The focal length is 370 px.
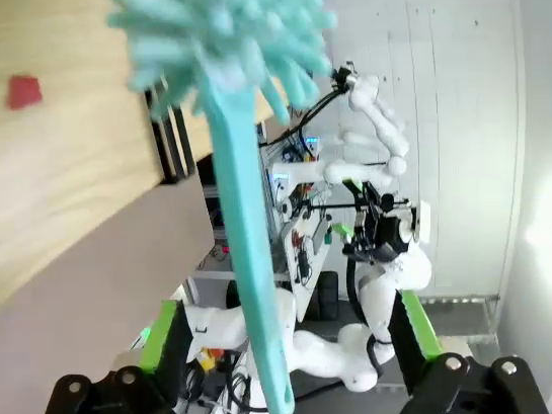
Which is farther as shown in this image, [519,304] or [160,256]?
[519,304]

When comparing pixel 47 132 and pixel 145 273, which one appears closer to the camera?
pixel 47 132

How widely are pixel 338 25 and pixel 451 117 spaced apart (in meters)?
1.31

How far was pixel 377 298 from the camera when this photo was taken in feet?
2.44

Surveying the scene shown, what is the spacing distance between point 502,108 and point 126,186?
137.26 inches

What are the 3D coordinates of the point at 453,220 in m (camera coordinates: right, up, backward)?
(1.801, -0.131, -3.443)

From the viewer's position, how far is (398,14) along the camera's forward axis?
109.20 inches

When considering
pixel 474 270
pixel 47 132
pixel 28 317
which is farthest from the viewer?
pixel 474 270

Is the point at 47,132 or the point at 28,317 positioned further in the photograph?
the point at 28,317

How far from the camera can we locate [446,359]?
3.64 inches

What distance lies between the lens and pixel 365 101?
174.1 centimetres

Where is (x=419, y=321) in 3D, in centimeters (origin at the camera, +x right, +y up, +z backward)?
(4.8, -3.9, -11.3)

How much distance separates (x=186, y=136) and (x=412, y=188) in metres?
3.42

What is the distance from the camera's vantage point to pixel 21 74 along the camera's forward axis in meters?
0.17

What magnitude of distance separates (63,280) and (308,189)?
2087 mm

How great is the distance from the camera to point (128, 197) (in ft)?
0.86

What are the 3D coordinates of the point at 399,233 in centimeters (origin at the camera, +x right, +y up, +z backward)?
(23.2, -4.9, -66.3)

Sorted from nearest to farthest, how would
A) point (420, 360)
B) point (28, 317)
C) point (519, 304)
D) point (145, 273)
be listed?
point (420, 360) < point (28, 317) < point (145, 273) < point (519, 304)

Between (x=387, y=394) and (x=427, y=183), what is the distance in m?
2.04

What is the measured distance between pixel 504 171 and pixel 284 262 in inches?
97.37

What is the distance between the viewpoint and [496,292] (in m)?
3.65

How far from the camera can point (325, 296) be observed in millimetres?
3199

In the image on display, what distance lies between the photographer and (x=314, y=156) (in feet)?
8.26
